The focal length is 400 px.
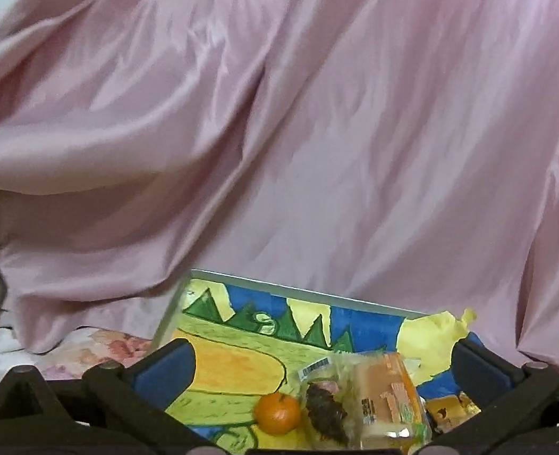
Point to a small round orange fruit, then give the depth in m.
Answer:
[277,413], 0.275 m

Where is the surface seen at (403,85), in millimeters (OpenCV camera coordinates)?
(161, -191, 490)

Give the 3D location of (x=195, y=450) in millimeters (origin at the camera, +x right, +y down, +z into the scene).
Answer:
(-16, 38, 61)

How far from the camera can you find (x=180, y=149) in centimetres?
34.9

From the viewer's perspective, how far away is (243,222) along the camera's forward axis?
20.48 inches

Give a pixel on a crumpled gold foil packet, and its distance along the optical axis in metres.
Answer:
(449, 406), 0.319 metres

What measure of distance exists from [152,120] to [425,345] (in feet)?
1.28

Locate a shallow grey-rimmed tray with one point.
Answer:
[265, 285]

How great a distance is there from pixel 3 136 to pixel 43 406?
0.879 feet

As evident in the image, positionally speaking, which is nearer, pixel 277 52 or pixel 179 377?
pixel 179 377

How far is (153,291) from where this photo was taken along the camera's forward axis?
0.43 meters

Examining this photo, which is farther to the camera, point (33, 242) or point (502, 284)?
point (502, 284)

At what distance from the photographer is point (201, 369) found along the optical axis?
33.7 cm

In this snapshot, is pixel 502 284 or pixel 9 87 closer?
pixel 9 87

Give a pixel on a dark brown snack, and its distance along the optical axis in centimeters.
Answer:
[327,412], 27.1 centimeters

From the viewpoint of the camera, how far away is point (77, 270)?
0.38 metres

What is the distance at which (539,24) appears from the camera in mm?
398

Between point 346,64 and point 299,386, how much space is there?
405 millimetres

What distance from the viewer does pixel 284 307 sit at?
0.45 meters

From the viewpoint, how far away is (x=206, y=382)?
1.054 ft

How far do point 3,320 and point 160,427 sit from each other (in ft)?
1.25

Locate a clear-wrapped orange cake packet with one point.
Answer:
[384, 403]

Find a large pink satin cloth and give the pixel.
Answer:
[319, 119]
